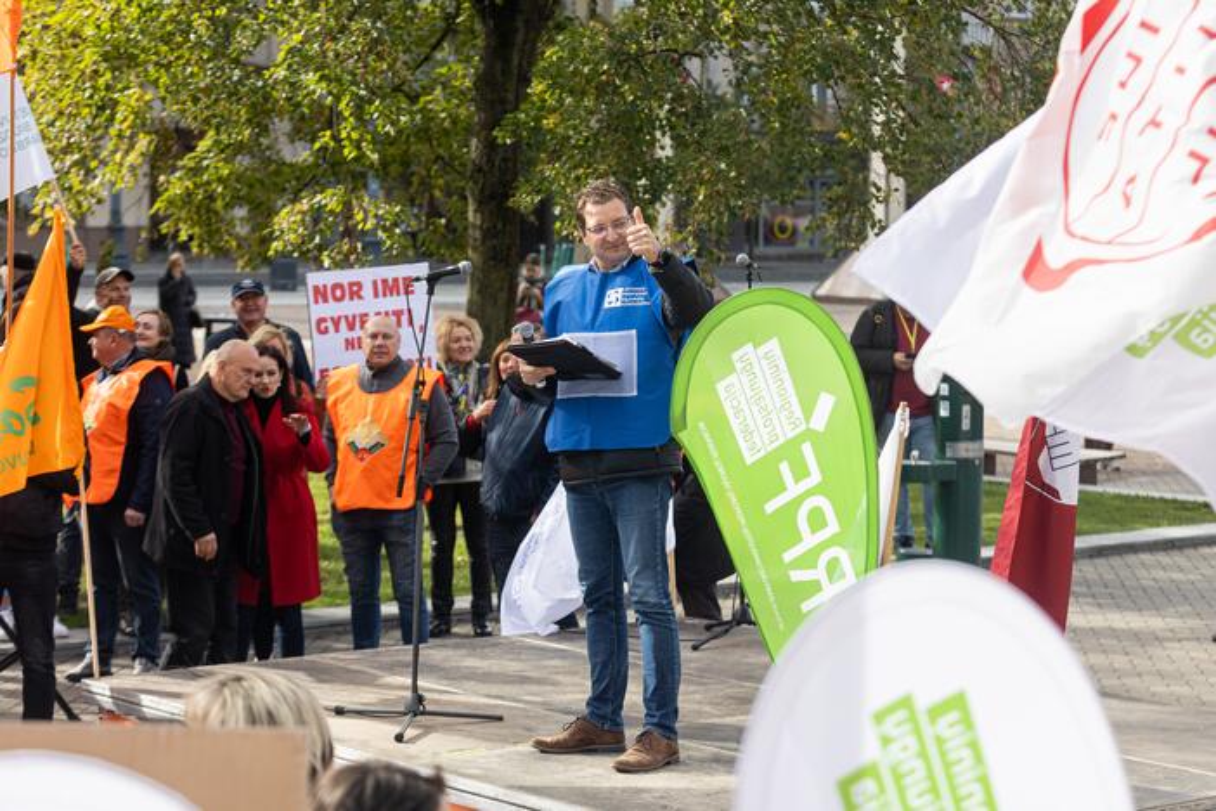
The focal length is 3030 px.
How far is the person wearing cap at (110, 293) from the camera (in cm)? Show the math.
Edges: (86, 306), (131, 306)
Physical span across the view ~ 24.3 cm
Span in pixels = 131 - 86 = 45 px
Depth = focal length * physical span / span in pixels = 3030 * 24.3 / 45 = 1636.2 cm
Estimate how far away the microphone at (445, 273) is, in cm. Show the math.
Edges: (414, 282), (471, 264)
Physical span across the view ~ 23.7 cm
Span in pixels = sqrt((471 - 414)**2 + (282 - 264)**2) = 60 px
Depth = focal length * physical span / span in pixels = 3030 * 23.7 / 60 = 1196.8 cm
